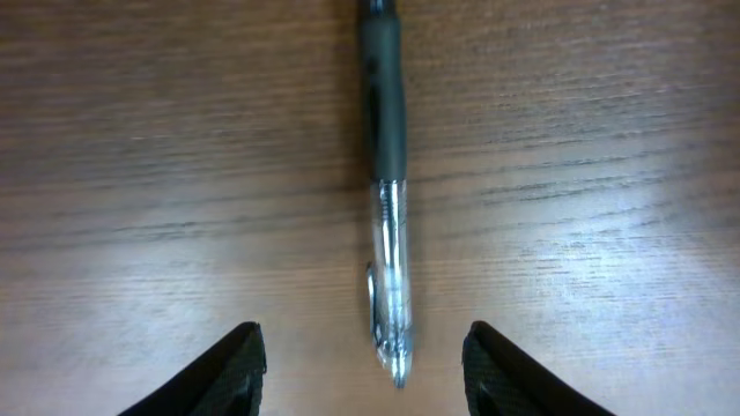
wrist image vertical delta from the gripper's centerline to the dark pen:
up 5.5 cm
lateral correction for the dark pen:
right 0.4 cm
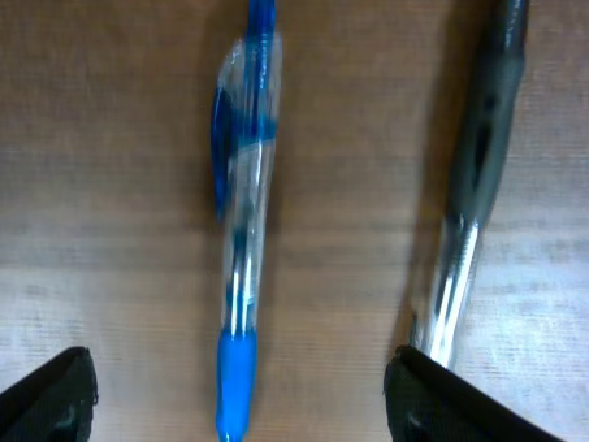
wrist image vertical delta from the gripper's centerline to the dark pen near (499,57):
up 6.4 cm
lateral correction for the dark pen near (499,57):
right 5.6 cm
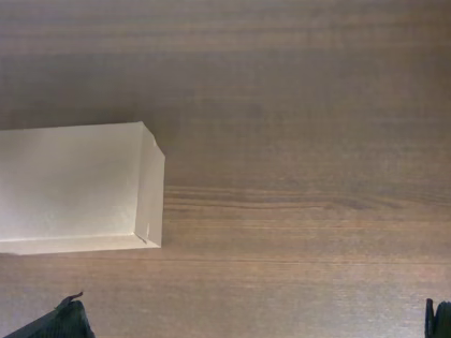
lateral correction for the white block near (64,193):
left 21.6 cm
